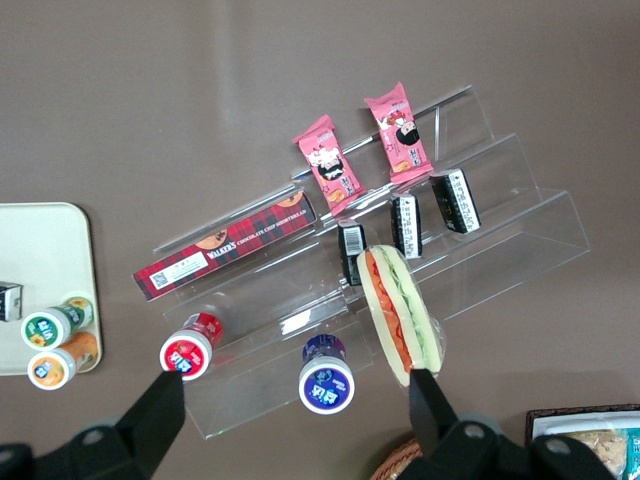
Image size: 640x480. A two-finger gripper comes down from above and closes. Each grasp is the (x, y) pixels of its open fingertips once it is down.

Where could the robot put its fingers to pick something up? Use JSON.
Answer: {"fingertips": [[451, 235], [452, 165]]}

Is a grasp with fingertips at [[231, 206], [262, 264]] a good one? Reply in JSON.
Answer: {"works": true}

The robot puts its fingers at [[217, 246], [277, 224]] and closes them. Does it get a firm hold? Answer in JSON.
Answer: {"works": false, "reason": "too_narrow"}

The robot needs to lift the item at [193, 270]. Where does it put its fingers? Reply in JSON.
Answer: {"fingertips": [[218, 222], [240, 264]]}

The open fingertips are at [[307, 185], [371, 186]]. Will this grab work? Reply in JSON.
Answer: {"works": false, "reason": "blocked"}

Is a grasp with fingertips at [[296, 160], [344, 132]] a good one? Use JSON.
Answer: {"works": true}

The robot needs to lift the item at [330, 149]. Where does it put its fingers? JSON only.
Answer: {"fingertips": [[296, 164], [360, 166]]}

